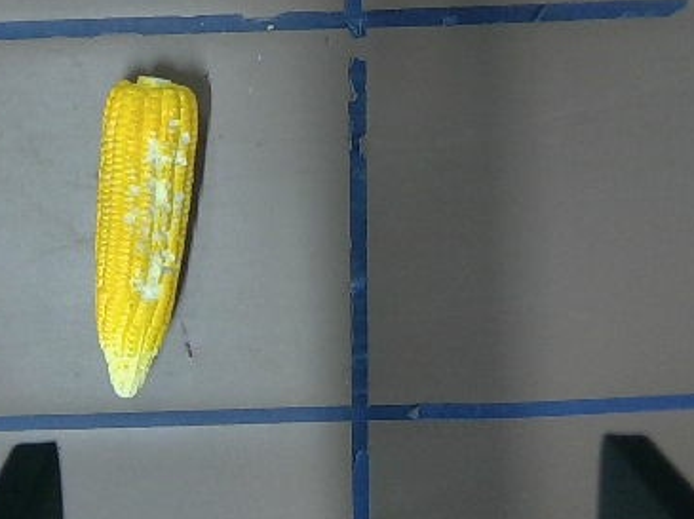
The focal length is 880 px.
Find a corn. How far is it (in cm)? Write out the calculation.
Position in the image: (149, 132)
Endpoints: (124, 396), (155, 78)
Size in the image = sqrt((155 - 124)**2 + (396 - 78)**2) = 320 px
True size ~ 18.4 cm
Distance from the camera = focal length * true size / size in the image = 880 * 18.4 / 320 = 50.6 cm
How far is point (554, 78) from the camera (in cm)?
50.1
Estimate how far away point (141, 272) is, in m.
0.479
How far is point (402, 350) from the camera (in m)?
0.532
